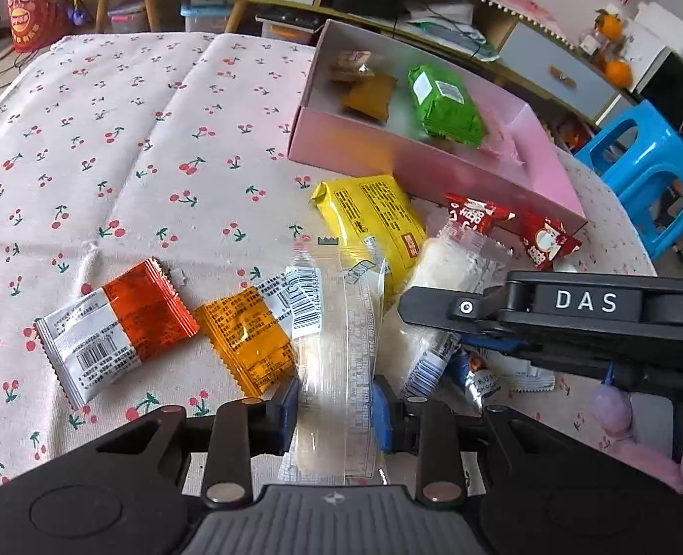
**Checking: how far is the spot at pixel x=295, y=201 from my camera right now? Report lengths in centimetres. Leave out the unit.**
22.5

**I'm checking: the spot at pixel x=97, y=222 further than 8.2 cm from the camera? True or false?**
True.

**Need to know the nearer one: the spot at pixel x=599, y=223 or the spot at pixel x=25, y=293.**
spot at pixel x=25, y=293

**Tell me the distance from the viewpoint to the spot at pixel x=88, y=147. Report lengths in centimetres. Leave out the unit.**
20.3

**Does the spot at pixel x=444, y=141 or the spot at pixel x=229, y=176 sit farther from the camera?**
spot at pixel x=444, y=141

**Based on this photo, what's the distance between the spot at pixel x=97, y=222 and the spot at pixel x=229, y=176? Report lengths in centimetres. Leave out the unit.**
8.8

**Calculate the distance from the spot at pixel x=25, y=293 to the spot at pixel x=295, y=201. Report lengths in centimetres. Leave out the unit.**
17.2

